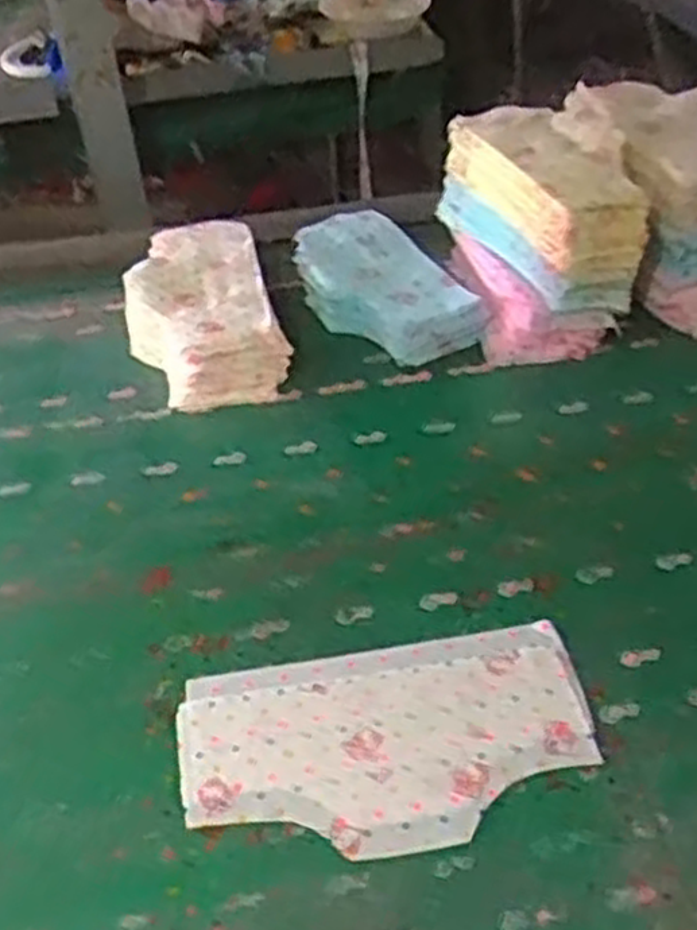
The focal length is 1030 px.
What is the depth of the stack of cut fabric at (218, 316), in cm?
126.9
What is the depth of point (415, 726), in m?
0.817
